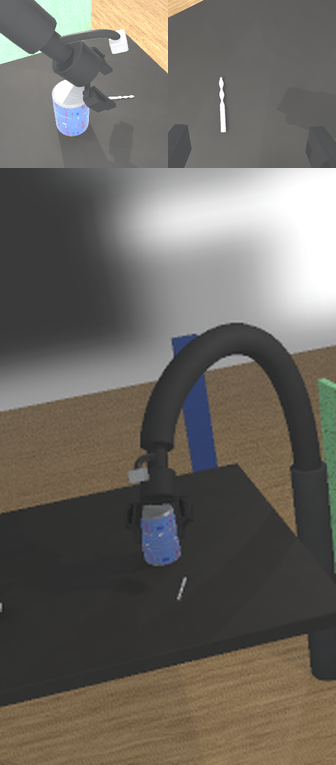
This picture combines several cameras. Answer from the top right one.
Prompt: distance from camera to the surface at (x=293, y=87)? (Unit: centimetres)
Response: 20.7 centimetres

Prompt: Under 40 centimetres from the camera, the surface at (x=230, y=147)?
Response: yes

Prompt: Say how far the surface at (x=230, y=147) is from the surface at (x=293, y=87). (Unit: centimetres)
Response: 10.3 centimetres

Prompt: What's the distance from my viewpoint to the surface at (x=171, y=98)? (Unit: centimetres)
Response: 21.8 centimetres

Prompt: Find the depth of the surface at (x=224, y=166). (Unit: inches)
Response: 7.5 inches

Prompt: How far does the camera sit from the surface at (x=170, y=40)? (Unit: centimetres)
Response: 24.5 centimetres

